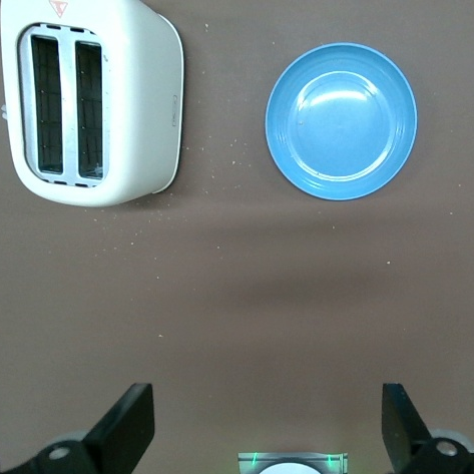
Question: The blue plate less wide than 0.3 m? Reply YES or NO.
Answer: YES

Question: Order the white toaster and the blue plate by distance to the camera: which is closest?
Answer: the white toaster

